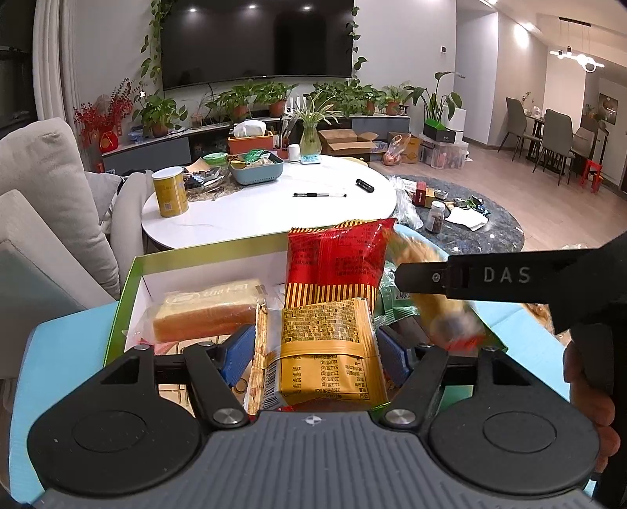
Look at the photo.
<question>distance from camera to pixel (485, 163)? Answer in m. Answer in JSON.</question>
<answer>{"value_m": 2.88}</answer>
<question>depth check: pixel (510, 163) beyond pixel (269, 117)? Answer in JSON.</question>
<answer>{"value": true}</answer>
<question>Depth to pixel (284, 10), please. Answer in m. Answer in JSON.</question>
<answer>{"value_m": 1.68}</answer>
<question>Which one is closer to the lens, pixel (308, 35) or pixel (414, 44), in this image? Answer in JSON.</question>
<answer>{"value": "pixel (308, 35)"}</answer>
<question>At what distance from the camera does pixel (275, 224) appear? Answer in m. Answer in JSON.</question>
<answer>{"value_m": 0.65}</answer>
